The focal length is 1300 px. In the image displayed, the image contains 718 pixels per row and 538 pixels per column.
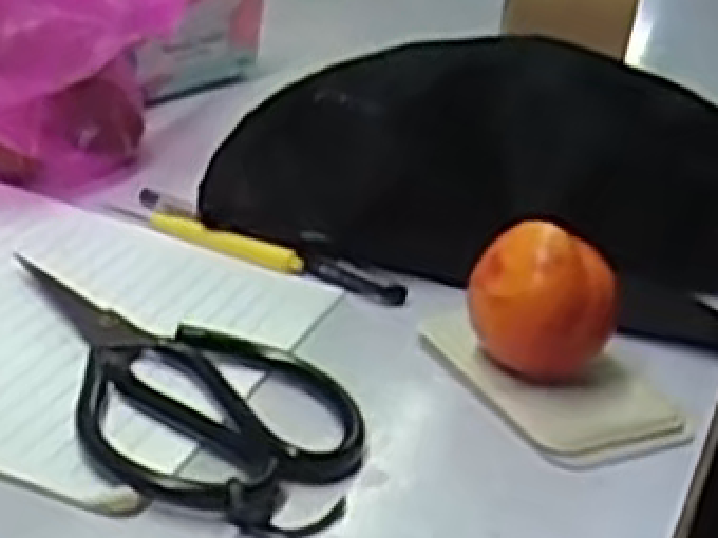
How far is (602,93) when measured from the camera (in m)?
0.599

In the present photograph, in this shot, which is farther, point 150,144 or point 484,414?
point 150,144

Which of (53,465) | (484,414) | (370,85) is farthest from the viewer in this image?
(370,85)

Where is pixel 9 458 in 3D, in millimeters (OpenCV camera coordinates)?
(-118, 64, 435)

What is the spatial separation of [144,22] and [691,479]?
12.80 inches

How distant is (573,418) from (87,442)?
183mm

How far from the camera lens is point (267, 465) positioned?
0.442 meters

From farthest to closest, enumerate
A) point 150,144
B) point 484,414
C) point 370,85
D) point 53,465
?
1. point 150,144
2. point 370,85
3. point 484,414
4. point 53,465

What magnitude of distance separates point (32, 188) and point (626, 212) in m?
0.276

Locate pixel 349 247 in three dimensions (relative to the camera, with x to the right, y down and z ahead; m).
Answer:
(-0.004, -0.009, 0.591)

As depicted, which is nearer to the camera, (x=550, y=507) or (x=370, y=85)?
(x=550, y=507)

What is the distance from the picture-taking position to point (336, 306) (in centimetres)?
56.1

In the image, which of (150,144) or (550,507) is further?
(150,144)

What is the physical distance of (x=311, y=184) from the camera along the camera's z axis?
59.4cm

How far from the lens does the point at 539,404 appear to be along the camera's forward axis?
1.638 ft

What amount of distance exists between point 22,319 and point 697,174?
30.9cm

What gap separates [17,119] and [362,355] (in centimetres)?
19.5

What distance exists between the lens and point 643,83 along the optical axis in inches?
23.86

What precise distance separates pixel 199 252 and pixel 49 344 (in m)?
0.108

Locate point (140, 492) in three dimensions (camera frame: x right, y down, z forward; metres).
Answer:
(-0.072, 0.073, 0.422)

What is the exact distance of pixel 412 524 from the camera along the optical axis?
17.13 inches

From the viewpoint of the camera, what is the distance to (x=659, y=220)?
1.982ft

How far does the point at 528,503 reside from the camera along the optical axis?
456 millimetres
